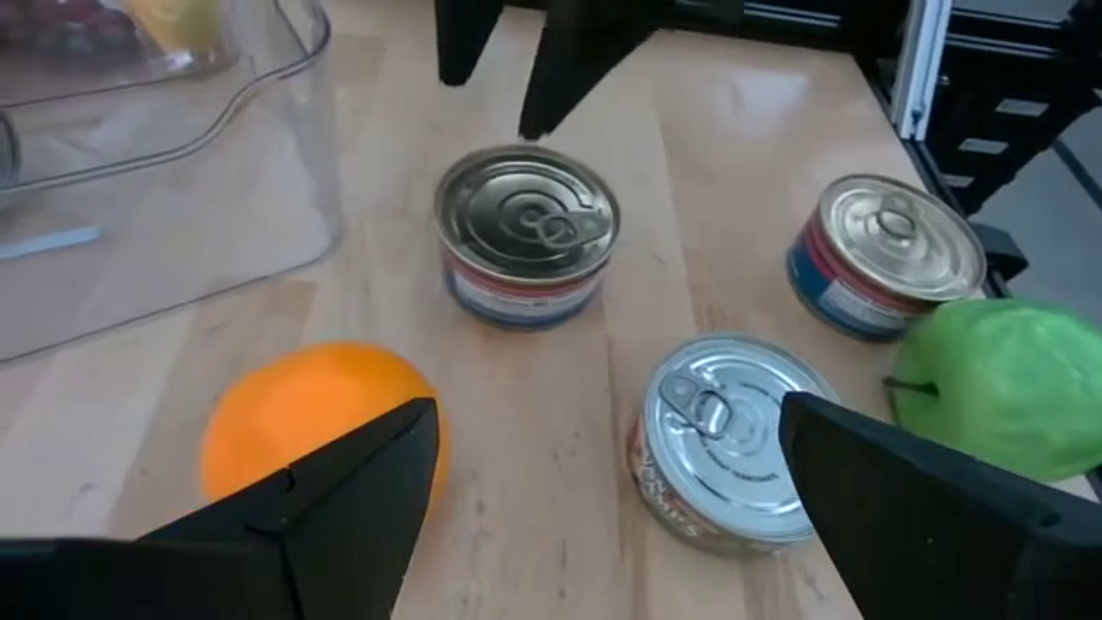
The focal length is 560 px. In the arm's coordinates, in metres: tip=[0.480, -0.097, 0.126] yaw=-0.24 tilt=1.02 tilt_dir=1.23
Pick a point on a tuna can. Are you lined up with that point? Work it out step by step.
Tuna can: at (526, 205)
Going straight down, the gripper lands at: (530, 571)
Error right in the image ≈ -0.013 m
Error up in the image ≈ 0.144 m
Image right, in the arm's axes = (cos(yaw), sin(yaw)) = (cos(-0.24), sin(-0.24)) = (0.971, -0.238)
Image up, in the arm's axes = (-sin(yaw), cos(yaw)) = (0.238, 0.971)
Move = error right × image right + error up × image up = -0.013 × (0.971, -0.238) + 0.144 × (0.238, 0.971) = (0.022, 0.143) m
Goal = tip + move = (0.480, -0.097) + (0.022, 0.143) = (0.502, 0.046) m
Distance to move = √(0.022² + 0.143²) = 0.145 m
Lined up (within 0.02 m)? 0.145 ≥ 0.02, so no
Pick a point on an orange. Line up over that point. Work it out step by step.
Orange: at (322, 390)
Going straight down, the gripper lands at: (530, 571)
Error right in the image ≈ -0.072 m
Error up in the image ≈ 0.033 m
Image right, in the arm's axes = (cos(yaw), sin(yaw)) = (cos(-0.24), sin(-0.24)) = (0.971, -0.238)
Image up, in the arm's axes = (-sin(yaw), cos(yaw)) = (0.238, 0.971)
Move = error right × image right + error up × image up = -0.072 × (0.971, -0.238) + 0.033 × (0.238, 0.971) = (-0.062, 0.049) m
Goal = tip + move = (0.480, -0.097) + (-0.062, 0.049) = (0.418, -0.048) m
Distance to move = √((-0.062)² + 0.049²) = 0.079 m
Lined up before moving (within 0.02 m)? 0.079 ≥ 0.02, so no
